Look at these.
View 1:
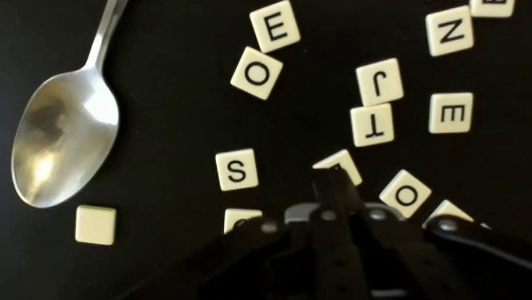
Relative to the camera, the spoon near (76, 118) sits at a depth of 189 mm.
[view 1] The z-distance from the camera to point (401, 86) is 201 mm.
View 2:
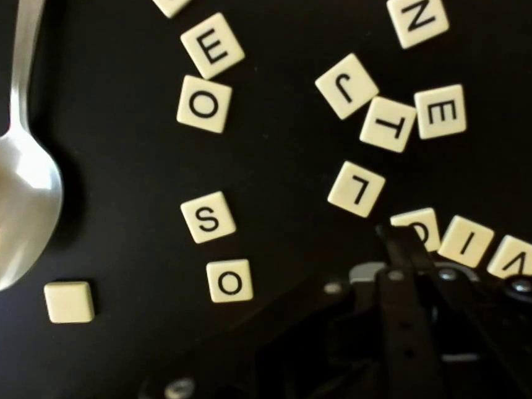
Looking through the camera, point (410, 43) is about 171 mm away.
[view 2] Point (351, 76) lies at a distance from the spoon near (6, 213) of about 147 mm.
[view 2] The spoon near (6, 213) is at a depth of 193 mm.
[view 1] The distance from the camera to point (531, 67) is 203 mm.
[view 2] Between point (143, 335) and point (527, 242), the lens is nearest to point (527, 242).
